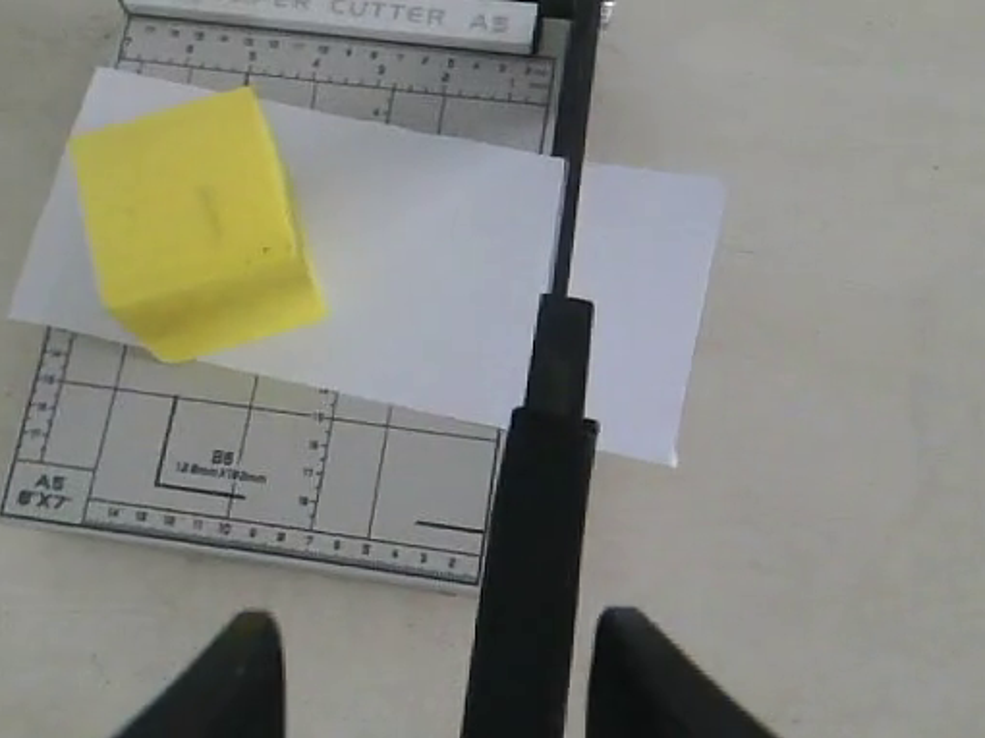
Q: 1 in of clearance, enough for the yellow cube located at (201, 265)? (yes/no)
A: No.
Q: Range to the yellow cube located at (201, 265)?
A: 293 mm.
